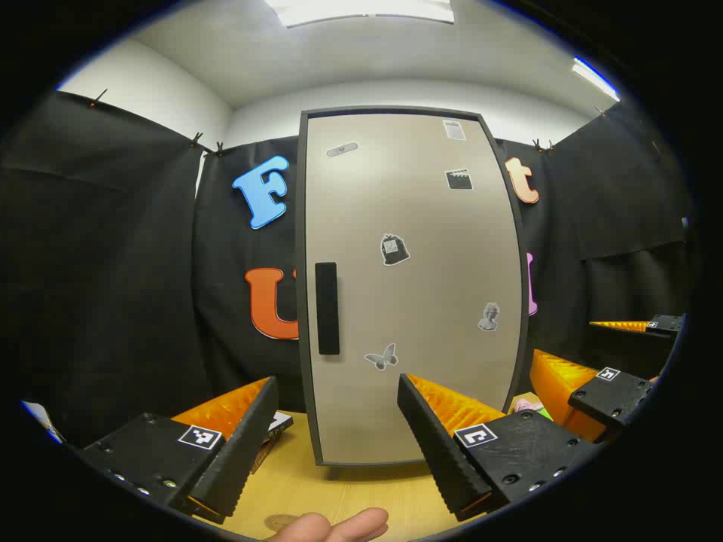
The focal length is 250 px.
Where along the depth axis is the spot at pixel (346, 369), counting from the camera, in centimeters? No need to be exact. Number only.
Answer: 32
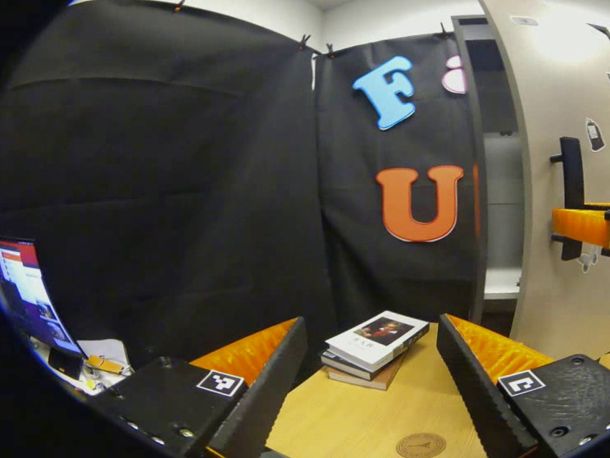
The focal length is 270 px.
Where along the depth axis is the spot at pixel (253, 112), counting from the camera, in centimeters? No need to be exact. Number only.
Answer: 80
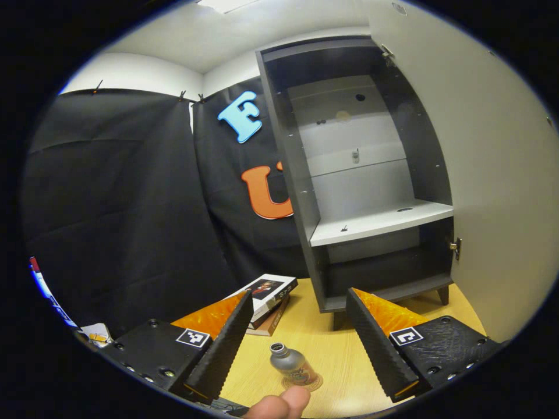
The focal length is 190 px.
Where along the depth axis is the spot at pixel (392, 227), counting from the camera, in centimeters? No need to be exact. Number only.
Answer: 31
